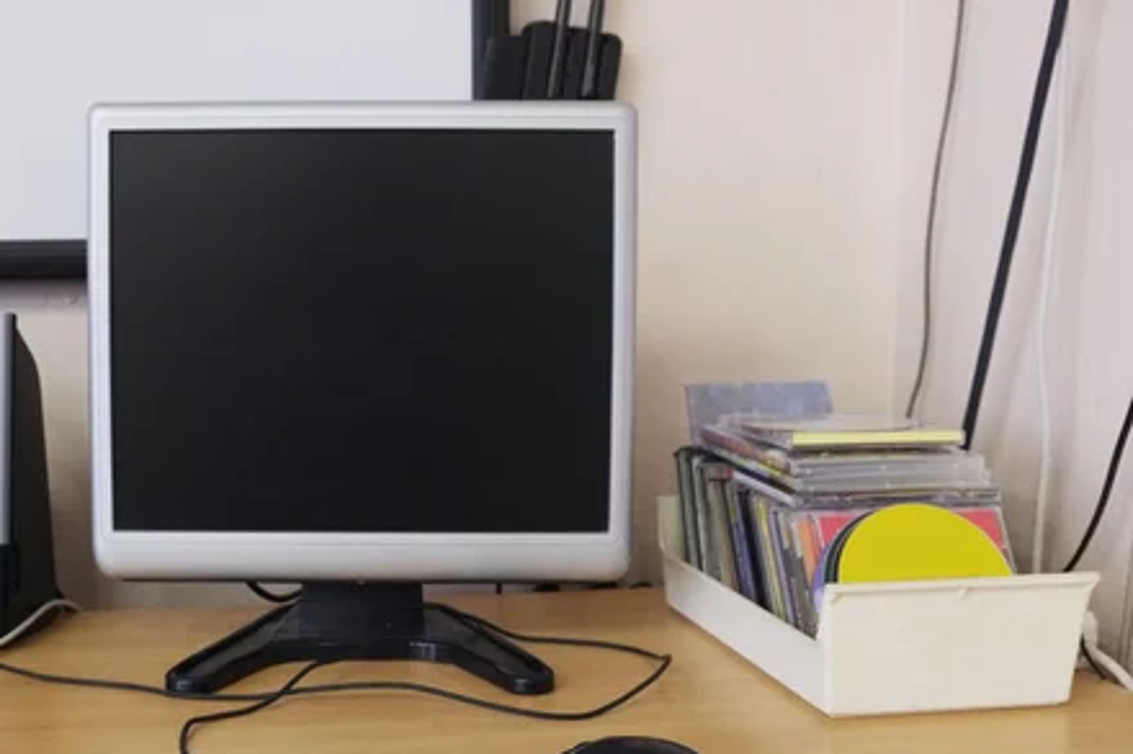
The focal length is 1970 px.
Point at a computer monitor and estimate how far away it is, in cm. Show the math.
Position in the image: (361, 366)
Opposite edges: (336, 654), (387, 109)
Size in the image = sqrt((387 - 336)^2 + (654 - 109)^2) = 547 px
True size: about 35.9 cm
Distance = focal length * true size / size in the image = 1970 * 35.9 / 547 = 129.3 cm
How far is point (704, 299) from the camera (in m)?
1.618
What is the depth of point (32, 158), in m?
1.518
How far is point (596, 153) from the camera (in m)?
1.275
